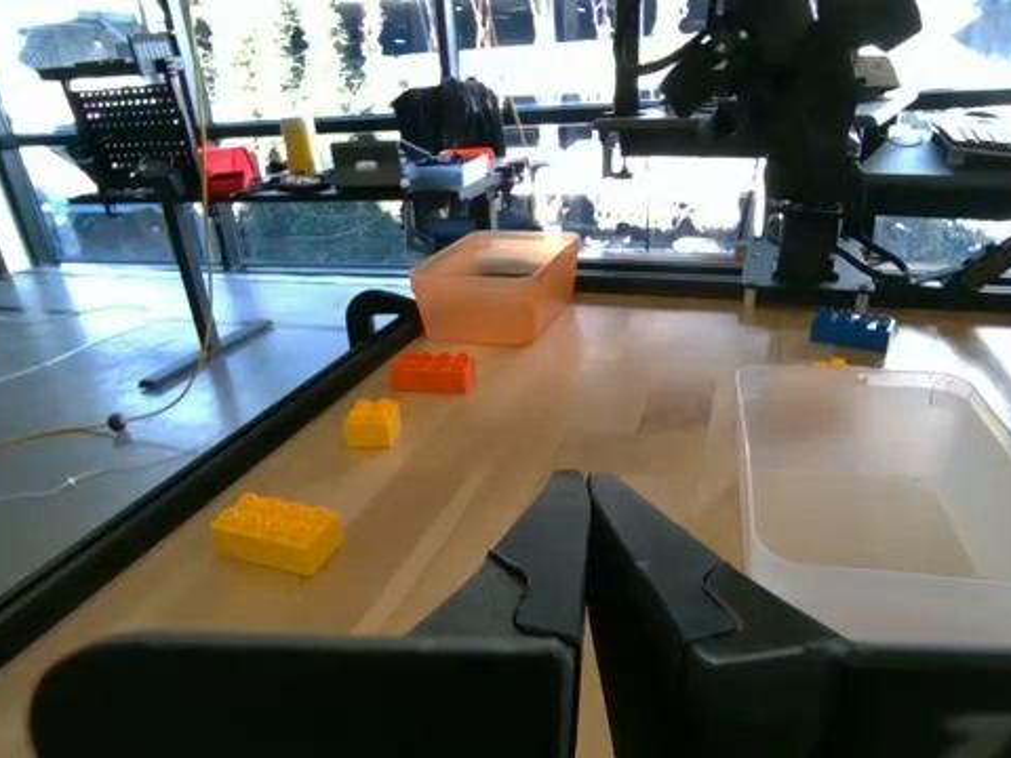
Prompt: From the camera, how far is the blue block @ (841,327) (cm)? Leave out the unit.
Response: 61.2

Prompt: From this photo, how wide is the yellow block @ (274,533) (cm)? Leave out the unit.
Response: 3.5

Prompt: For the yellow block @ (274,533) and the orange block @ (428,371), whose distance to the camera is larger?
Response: orange block

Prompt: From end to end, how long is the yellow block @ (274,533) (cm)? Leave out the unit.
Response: 7.0

